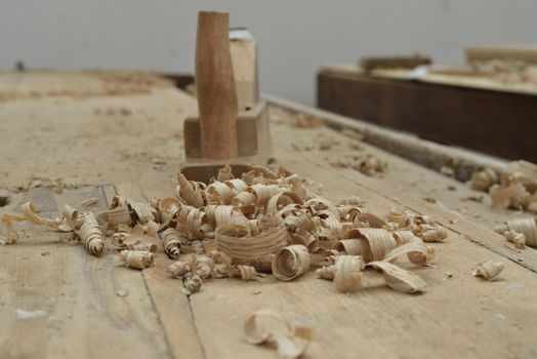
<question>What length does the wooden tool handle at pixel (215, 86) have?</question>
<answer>It comes to about 0.113 m.</answer>
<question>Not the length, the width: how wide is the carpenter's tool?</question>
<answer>Something like 0.053 m.</answer>
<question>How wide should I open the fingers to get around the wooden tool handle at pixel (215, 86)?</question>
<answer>That'd be about 0.029 m.</answer>
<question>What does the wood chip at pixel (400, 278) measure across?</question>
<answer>Something like 0.012 m.</answer>
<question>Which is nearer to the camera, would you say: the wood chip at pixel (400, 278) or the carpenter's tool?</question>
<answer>Looks like the wood chip.</answer>
